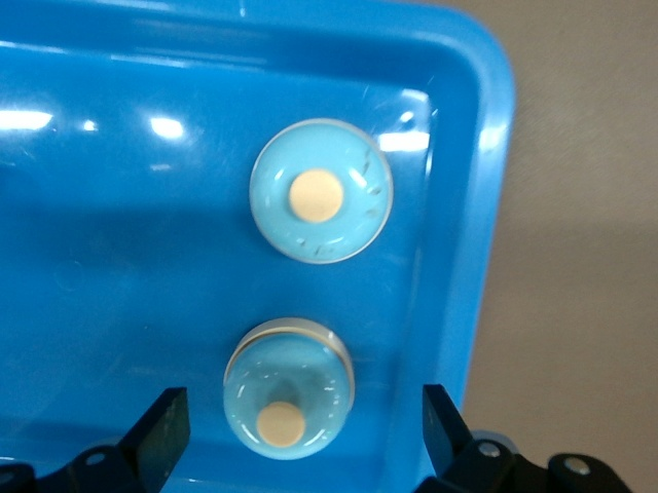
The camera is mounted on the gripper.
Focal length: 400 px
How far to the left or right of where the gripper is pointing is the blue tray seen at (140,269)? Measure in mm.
Left by 84 millimeters.
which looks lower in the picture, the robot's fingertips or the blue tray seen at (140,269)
The robot's fingertips.
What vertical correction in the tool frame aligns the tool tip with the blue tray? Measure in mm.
Up by 45 millimeters.
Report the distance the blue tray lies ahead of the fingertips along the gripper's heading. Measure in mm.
40 millimeters.
